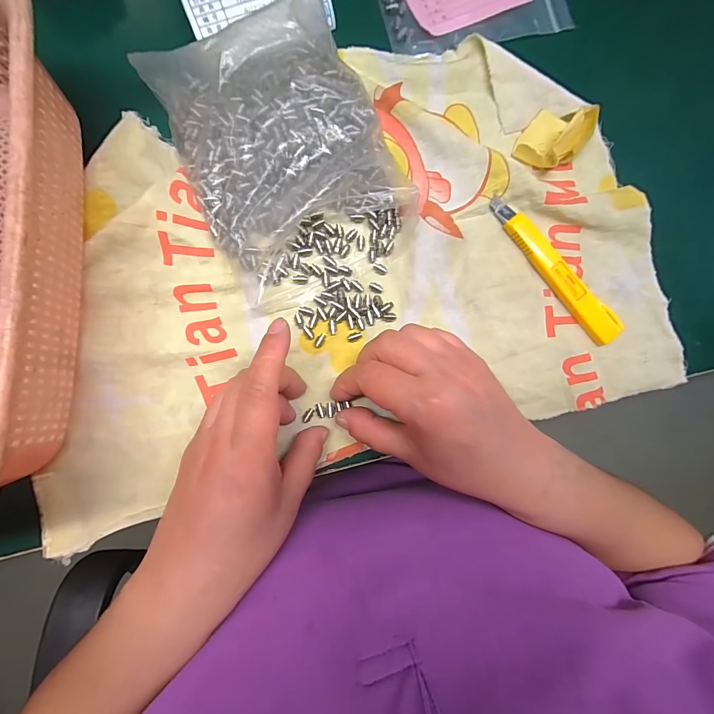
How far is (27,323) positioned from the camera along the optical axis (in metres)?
0.17

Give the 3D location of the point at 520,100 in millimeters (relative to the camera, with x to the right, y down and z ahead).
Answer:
(127, -198, 268)

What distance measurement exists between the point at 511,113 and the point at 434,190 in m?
0.09

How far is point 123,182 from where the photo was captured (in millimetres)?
238

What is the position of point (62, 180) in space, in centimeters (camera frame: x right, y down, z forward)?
(-17.0, -10.2, 20.0)

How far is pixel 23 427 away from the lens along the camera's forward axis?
0.564ft

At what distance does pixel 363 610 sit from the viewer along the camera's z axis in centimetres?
17.7

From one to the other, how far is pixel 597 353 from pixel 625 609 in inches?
6.36

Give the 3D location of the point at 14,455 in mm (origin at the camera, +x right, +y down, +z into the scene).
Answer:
(-168, 48, 170)

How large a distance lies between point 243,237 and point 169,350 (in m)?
0.09

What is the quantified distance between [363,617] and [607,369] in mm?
235

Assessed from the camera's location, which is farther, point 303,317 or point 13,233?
point 303,317

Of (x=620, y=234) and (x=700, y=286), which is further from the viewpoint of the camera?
(x=700, y=286)

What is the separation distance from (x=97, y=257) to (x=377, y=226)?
0.19 meters

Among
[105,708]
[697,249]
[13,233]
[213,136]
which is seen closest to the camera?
[13,233]

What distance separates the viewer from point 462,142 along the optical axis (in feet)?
0.83

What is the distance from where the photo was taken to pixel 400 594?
0.18 m

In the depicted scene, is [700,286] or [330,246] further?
[700,286]

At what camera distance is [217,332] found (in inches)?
9.37

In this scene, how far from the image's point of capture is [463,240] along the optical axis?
10.21 inches

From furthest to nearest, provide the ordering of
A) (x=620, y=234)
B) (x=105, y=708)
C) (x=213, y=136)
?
1. (x=620, y=234)
2. (x=213, y=136)
3. (x=105, y=708)

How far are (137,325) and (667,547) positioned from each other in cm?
39.3

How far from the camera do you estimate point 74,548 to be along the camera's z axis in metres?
0.22
